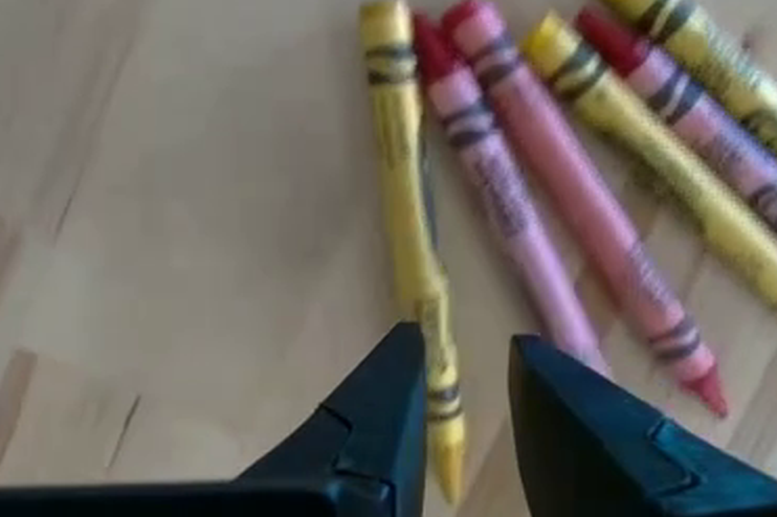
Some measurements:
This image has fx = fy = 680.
So that the arms' paths don't cross, which object should the left-hand arm in the image handle, the pink-red crayon near 535,124 or the outermost yellow crayon near 386,13?
Answer:
The outermost yellow crayon.
If you stood facing the lens, would the outermost yellow crayon near 386,13 be on your right compared to the pink-red crayon near 535,124?
Answer:
Yes.
If this image loads line by line from the top down, which of the pink-red crayon near 535,124 or the outermost yellow crayon near 386,13 appears on screen first?
Answer:
The outermost yellow crayon.
